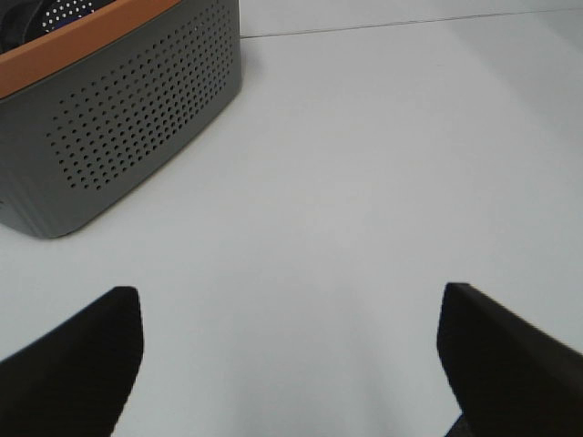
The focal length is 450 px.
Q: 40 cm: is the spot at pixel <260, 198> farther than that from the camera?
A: Yes
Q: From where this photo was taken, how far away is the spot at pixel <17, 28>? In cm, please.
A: 48.1 cm
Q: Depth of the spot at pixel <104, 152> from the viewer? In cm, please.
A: 42.5 cm
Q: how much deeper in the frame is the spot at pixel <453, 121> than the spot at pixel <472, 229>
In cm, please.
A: 11.5 cm
